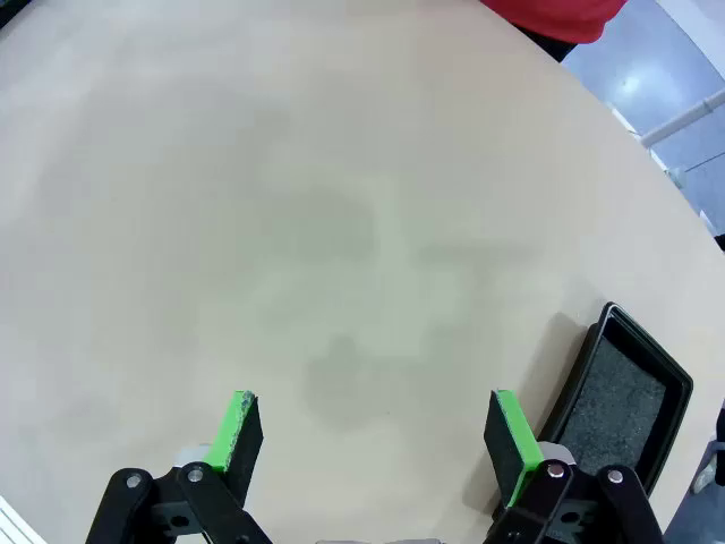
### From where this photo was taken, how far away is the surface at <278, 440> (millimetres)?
I'd estimate 234 mm.

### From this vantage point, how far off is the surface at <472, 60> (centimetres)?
Looks like 30.0 cm.

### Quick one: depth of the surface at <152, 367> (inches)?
Roughly 9.0 in from the viewpoint.

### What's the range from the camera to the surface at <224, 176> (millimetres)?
Depth: 254 mm.

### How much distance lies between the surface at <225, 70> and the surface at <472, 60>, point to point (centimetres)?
roughly 20.0 cm

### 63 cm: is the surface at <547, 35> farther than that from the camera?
no

